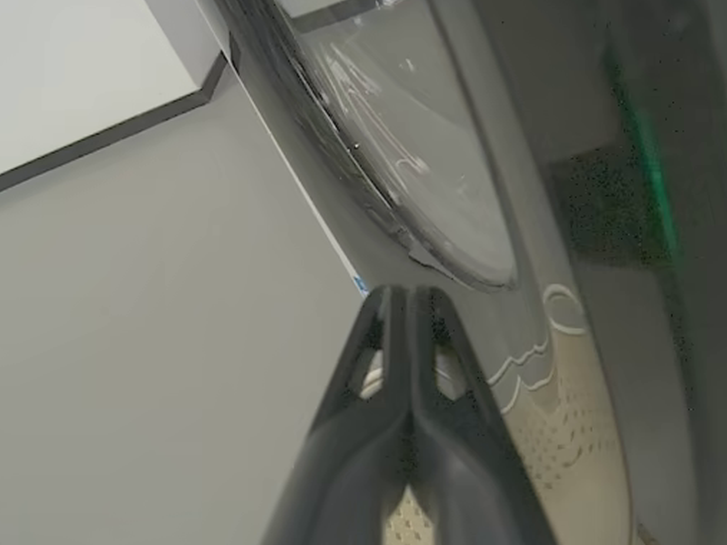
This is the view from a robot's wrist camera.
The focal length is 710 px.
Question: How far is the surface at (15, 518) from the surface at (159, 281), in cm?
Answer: 35.0

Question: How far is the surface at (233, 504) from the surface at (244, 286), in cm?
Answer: 31.7

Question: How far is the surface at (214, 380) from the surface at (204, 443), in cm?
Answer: 8.3

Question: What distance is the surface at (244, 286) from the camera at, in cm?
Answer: 90.0

